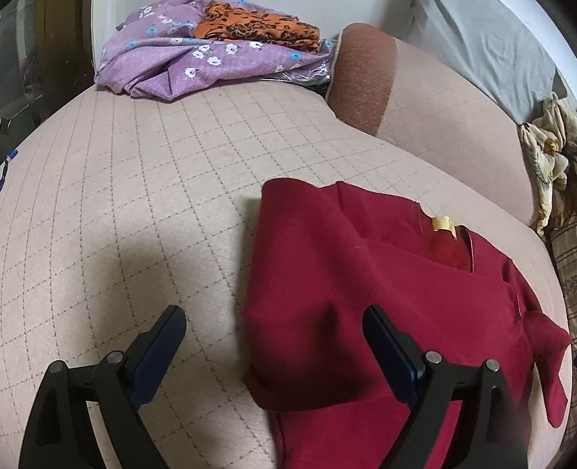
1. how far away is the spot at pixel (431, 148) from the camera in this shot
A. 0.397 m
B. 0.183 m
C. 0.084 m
A.
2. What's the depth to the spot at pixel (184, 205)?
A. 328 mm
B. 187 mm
B.
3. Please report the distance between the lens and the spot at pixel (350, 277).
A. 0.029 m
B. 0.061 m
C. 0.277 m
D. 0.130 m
D.
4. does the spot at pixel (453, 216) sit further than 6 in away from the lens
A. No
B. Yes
B.
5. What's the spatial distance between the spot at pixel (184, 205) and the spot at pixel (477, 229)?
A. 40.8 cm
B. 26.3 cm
A.
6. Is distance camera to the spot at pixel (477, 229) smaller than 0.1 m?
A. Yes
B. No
B.
